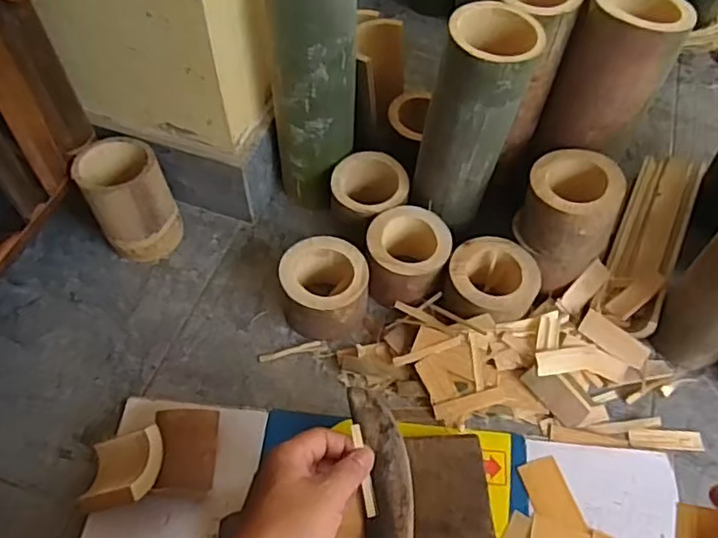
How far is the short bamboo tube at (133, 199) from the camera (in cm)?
69.9
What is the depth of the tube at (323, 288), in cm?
66.7
